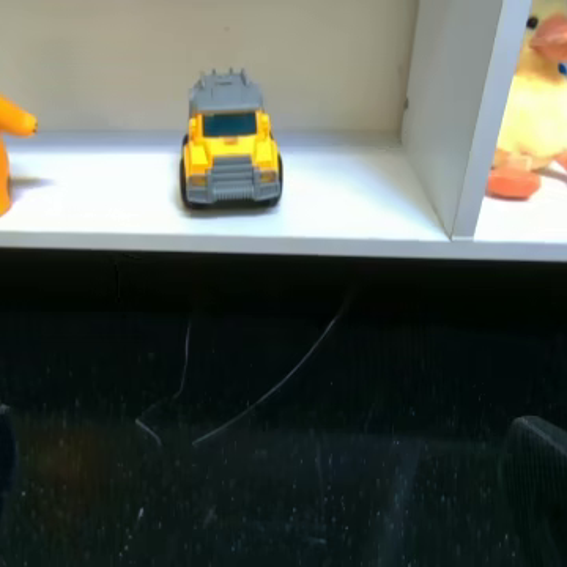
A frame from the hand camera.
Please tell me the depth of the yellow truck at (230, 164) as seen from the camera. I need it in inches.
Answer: 12 in
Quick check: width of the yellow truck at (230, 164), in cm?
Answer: 5 cm
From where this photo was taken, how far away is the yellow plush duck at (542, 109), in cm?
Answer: 32 cm
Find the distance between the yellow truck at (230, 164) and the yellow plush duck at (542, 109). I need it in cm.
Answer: 21 cm
